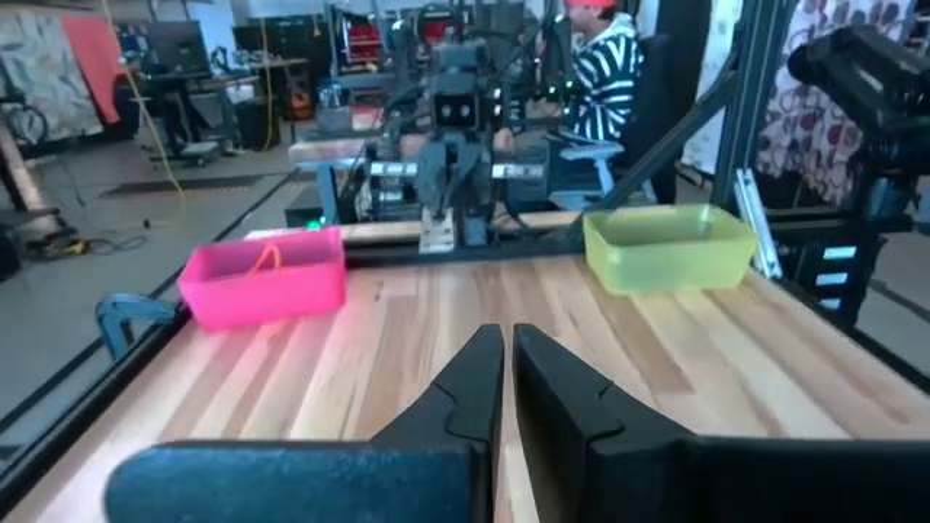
3D distance between the pink basket @ column 240, row 295 and the yellow basket @ column 666, row 247: 490 millimeters.
width across the pink basket @ column 240, row 295: 178 millimeters.
the pink basket @ column 240, row 295 z distance from camera: 533 millimeters.
